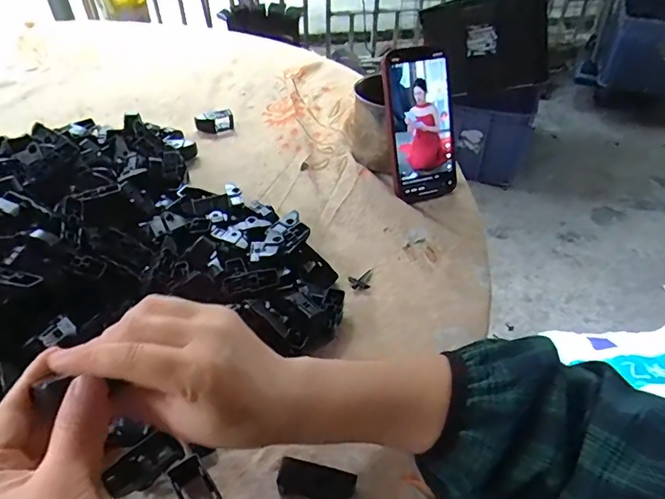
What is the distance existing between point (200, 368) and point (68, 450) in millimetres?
69

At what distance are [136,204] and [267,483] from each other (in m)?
0.288

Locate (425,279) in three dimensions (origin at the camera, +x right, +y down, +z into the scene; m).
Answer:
(0.090, 0.029, 0.462)

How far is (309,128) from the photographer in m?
0.676

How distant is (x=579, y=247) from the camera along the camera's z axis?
1.762m

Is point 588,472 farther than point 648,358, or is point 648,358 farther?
point 648,358

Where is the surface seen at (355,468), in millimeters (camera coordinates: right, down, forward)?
(16, 151, 330)

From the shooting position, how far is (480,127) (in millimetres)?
1900

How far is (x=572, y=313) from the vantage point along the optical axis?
1518mm

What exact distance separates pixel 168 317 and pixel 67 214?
216 mm

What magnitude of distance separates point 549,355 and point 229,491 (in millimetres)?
228

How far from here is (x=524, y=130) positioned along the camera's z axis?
6.876 feet

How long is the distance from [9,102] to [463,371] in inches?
29.95

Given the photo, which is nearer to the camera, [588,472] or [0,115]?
[588,472]

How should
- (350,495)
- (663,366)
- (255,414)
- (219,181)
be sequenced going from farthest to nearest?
(663,366)
(219,181)
(350,495)
(255,414)

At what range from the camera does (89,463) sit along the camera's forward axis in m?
0.228

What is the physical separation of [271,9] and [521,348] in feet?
8.871

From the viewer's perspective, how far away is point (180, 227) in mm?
460

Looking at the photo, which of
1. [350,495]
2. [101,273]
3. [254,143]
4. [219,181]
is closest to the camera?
[350,495]

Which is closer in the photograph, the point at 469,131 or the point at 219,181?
the point at 219,181

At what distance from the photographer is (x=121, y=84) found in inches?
30.68

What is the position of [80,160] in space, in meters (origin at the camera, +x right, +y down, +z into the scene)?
(-0.246, -0.086, 0.468)

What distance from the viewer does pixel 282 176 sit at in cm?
58.3
